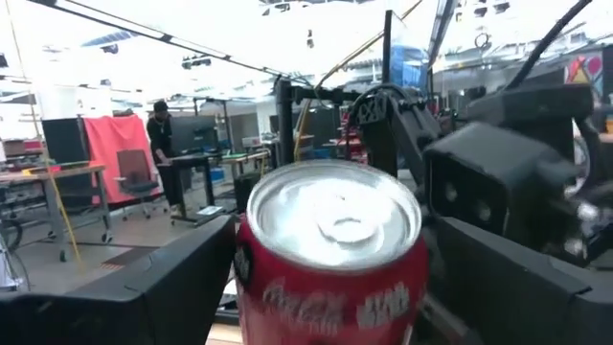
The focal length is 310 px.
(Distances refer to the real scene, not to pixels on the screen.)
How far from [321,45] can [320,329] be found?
205.60 inches

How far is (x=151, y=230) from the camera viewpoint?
4.127 m

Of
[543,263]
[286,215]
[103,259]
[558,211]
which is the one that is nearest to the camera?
[543,263]

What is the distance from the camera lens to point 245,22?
4.246 metres

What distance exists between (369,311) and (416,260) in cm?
2.0

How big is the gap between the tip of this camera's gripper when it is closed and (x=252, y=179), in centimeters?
455.7

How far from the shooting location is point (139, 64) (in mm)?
4759

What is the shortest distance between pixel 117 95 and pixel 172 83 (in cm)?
83.3

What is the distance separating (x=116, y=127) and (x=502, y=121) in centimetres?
526.1

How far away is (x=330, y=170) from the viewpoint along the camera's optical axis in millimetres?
111

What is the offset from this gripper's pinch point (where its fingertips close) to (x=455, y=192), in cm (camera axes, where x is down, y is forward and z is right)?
(-1.1, 3.9, 6.0)

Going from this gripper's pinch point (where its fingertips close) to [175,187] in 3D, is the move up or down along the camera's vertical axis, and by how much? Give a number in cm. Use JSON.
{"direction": "down", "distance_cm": 13.9}

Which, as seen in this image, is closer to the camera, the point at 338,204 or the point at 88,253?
the point at 338,204

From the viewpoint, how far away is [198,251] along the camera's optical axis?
79 millimetres

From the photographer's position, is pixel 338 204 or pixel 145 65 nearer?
pixel 338 204

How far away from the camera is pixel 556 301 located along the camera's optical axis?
0.061 meters

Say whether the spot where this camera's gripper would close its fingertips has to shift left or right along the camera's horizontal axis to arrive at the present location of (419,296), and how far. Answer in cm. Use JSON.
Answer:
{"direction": "right", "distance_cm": 2.2}

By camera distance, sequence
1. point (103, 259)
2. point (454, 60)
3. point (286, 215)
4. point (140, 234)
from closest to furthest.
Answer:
point (286, 215)
point (103, 259)
point (140, 234)
point (454, 60)

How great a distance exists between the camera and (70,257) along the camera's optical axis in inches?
135.46

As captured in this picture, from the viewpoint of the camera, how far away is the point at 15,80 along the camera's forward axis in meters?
3.633

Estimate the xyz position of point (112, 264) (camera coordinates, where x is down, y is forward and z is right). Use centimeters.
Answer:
(91.7, 315.1, -201.5)

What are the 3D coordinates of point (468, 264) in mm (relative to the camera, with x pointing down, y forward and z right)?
(26, 88, 46)

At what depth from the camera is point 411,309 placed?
8.8 centimetres

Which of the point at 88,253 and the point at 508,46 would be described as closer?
the point at 88,253

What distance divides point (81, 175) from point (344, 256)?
4630mm

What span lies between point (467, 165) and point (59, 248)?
181.59 inches

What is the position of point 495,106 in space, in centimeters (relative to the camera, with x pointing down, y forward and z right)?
(-4.3, 19.2, 11.7)
